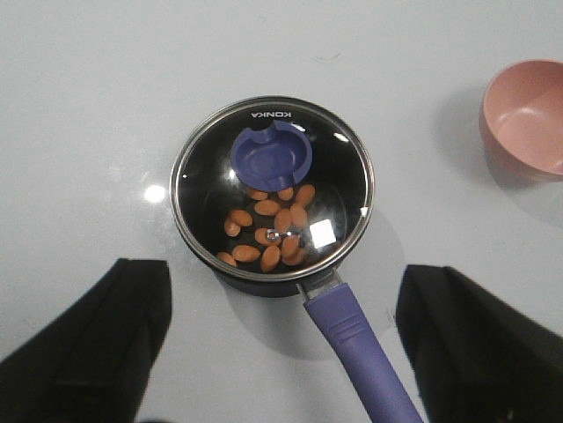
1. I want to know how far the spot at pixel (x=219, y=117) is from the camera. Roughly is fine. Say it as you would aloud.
Three hundred ninety-three millimetres.
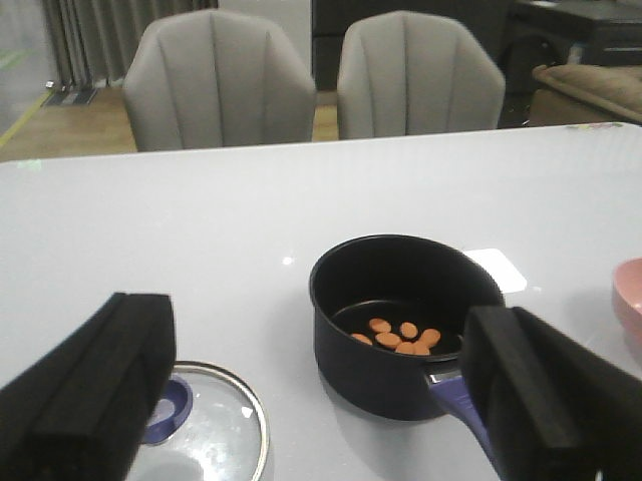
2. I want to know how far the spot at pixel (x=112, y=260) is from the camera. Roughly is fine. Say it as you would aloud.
Six hundred eight millimetres.
